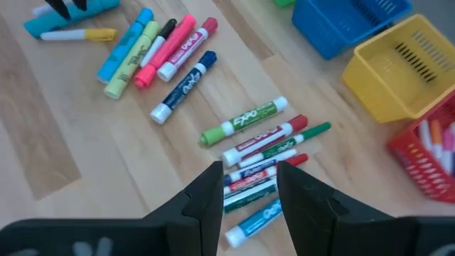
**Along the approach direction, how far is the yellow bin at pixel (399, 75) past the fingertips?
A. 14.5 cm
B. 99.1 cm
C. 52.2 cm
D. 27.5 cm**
D

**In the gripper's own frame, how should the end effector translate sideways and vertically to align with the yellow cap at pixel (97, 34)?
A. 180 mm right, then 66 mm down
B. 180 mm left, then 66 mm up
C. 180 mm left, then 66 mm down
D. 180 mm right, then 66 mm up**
B

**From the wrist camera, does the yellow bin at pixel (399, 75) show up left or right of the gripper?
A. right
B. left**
A

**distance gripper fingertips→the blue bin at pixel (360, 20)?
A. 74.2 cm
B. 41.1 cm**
B

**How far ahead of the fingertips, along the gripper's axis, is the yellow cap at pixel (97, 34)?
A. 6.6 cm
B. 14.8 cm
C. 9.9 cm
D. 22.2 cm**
D

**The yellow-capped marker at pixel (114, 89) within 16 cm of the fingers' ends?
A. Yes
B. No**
B

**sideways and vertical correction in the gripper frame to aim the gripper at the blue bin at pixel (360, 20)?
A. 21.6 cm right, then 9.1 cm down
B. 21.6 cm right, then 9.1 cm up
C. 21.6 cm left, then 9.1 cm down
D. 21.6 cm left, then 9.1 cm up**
B

